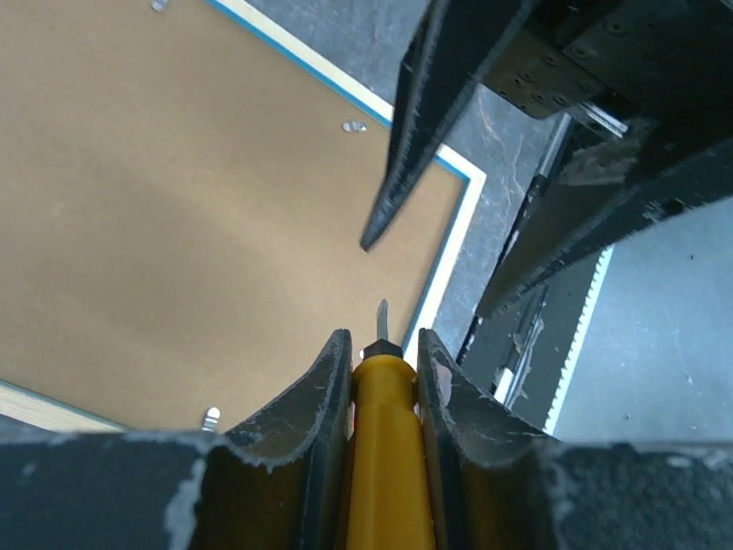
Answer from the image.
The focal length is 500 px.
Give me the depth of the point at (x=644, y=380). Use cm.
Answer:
Approximately 54.3 cm.
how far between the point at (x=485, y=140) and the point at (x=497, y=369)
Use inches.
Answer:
The distance is about 9.2 in.
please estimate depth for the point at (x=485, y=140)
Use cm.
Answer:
About 50.6 cm from the camera.
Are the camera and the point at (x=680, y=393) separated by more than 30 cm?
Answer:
yes
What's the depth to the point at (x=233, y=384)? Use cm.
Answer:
Maybe 35.9 cm.
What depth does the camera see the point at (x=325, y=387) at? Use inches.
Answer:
Its depth is about 3.8 in.
